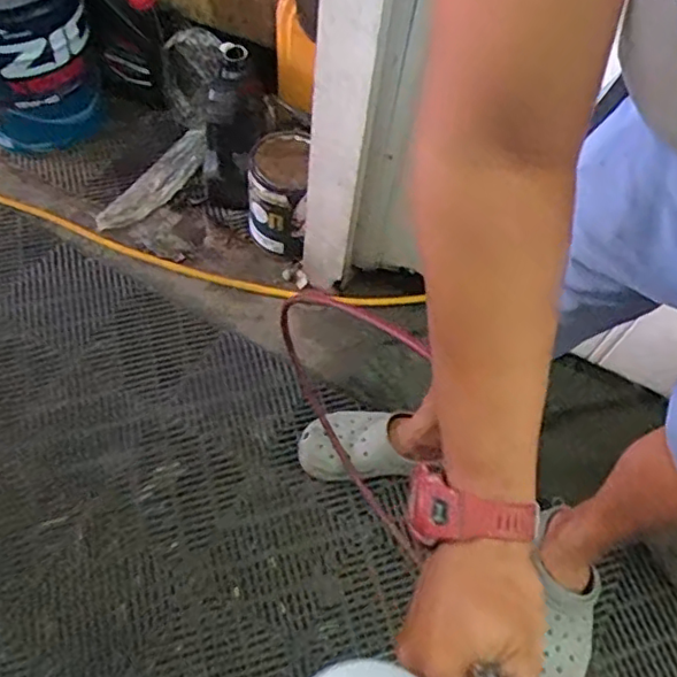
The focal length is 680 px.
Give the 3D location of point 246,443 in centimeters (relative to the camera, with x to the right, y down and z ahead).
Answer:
(-16.3, 18.3, 121.1)

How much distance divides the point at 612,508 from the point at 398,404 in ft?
1.477

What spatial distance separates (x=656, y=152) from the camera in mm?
542

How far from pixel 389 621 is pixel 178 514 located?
376 mm

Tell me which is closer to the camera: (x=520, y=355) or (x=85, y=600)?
(x=520, y=355)

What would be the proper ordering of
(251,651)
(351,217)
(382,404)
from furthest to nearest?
1. (382,404)
2. (351,217)
3. (251,651)

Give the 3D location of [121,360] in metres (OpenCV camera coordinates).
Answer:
(-0.407, 0.039, 1.264)

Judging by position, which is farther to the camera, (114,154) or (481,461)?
(114,154)

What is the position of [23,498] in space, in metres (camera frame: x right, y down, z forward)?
(-0.519, 0.261, 1.127)

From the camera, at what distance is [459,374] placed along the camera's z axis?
0.396m

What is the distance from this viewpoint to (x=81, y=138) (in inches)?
58.26

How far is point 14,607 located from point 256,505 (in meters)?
0.389

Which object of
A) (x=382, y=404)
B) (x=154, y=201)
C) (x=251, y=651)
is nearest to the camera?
(x=251, y=651)

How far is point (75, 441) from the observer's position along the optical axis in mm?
1170

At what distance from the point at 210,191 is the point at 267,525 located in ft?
2.272

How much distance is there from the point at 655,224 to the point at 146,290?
1.013 m

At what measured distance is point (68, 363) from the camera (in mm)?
1246

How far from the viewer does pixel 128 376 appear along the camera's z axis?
1248 millimetres

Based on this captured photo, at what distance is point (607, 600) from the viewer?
1.139 meters

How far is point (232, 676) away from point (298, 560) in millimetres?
189

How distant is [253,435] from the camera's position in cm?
121.5

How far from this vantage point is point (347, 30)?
834mm

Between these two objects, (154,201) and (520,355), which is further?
(154,201)
